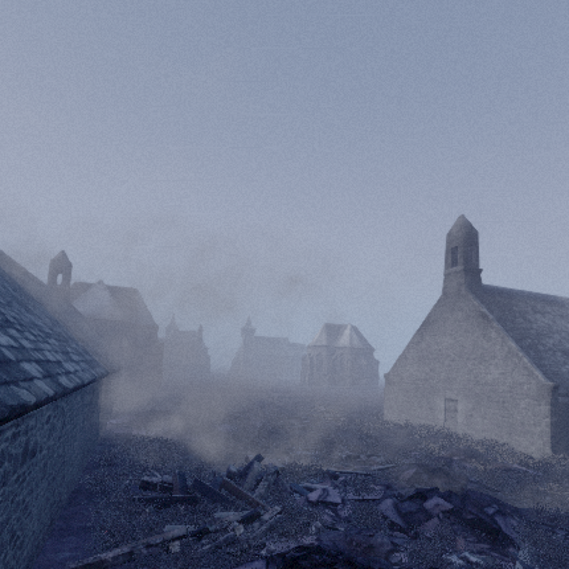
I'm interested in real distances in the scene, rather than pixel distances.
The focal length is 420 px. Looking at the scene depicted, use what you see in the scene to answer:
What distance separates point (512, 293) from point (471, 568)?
22810mm

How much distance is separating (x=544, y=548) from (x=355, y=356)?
70.6m

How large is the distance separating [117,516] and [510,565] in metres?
7.43

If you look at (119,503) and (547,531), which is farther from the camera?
(119,503)

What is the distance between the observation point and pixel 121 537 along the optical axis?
284 inches

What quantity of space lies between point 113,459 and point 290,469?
578 cm

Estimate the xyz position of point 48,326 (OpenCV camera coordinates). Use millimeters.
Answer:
(-6834, 1311, 12990)

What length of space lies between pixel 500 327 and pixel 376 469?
457 inches

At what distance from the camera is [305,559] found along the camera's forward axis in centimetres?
572

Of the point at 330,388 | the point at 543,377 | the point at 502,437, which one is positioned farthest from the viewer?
the point at 330,388

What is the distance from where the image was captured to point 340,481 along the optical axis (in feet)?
39.7

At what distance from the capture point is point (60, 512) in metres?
9.21

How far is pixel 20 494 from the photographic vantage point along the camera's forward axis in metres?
5.75

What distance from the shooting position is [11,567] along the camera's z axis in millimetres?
5563

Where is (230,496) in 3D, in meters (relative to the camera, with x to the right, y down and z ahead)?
(-1.26, 5.15, 9.93)

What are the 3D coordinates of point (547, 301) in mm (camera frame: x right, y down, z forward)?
(17236, 1164, 26263)

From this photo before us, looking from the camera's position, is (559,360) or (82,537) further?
(559,360)

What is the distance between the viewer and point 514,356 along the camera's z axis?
63.4 feet

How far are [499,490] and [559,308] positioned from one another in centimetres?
1918

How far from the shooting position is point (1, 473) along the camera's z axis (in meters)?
4.86

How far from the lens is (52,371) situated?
7.74 m

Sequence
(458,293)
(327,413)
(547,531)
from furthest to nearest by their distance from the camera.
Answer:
1. (327,413)
2. (458,293)
3. (547,531)

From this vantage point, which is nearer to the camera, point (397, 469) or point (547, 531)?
point (547, 531)
